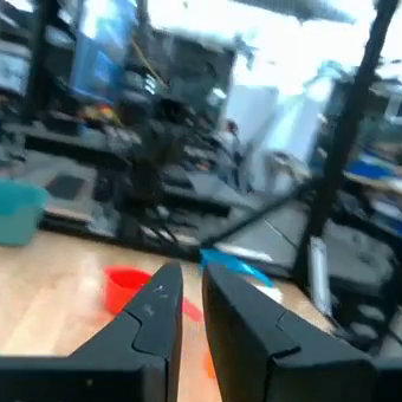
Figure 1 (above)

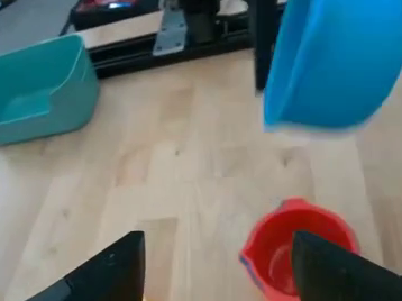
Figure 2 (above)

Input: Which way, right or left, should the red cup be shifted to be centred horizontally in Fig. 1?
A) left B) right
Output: B
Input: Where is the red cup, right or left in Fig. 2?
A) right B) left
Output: A
